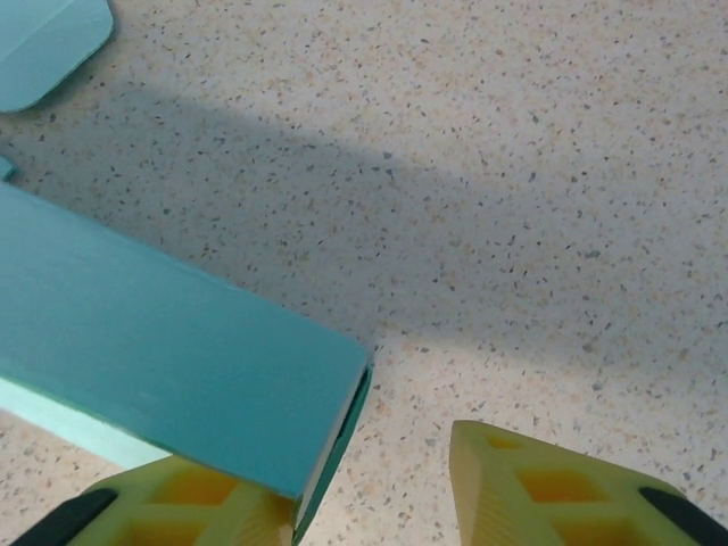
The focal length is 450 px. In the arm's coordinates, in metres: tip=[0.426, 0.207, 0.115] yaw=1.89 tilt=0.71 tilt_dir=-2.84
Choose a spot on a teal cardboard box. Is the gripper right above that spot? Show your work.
Teal cardboard box: at (125, 334)
Where the gripper would land: (367, 417)
Offset right in the picture ≈ -0.041 m
Offset up in the picture ≈ 0.020 m
Picture right, in the arm's axes = (cos(yaw), sin(yaw)) = (cos(1.89), sin(1.89)) = (-0.314, 0.949)
Picture up, in the arm's axes = (-sin(yaw), cos(yaw)) = (-0.949, -0.314)
Move = offset right · picture right + offset up · picture up = -0.041 · (-0.314, 0.949) + 0.020 · (-0.949, -0.314) = (-0.006, -0.045) m
New position = tip + move = (0.426, 0.207) + (-0.006, -0.045) = (0.420, 0.162) m
Distance to move = √((-0.006)² + (-0.045)²) = 0.045 m
Lined up (within 0.02 m)? 0.045 ≥ 0.02, so no
